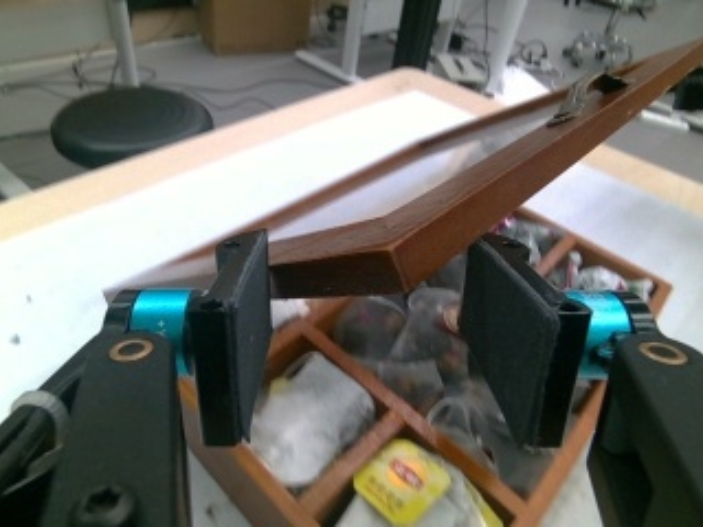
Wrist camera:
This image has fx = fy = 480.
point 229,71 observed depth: 2267 mm.
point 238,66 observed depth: 2324 mm.
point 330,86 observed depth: 2264 mm.
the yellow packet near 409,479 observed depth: 185 mm.
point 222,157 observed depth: 460 mm.
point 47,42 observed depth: 1497 mm.
